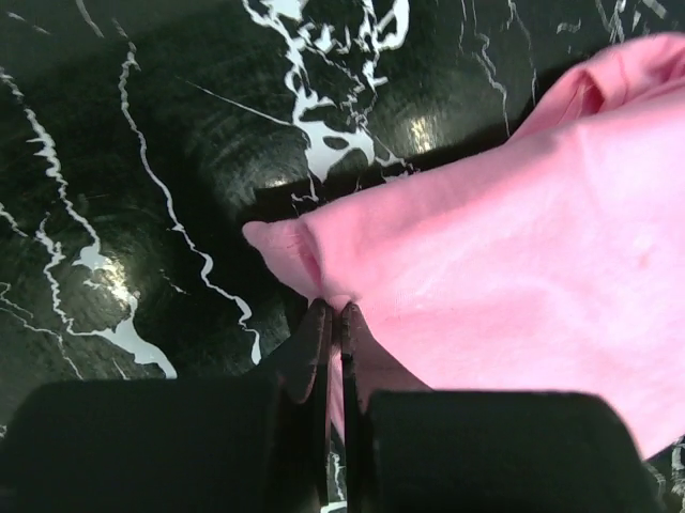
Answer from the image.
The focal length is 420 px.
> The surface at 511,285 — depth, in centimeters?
Around 17 cm
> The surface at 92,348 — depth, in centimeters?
Around 15 cm
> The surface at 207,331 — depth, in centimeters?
Around 16 cm
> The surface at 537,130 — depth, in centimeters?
Around 18 cm
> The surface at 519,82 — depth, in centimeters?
Around 18 cm
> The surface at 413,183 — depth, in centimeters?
Around 15 cm
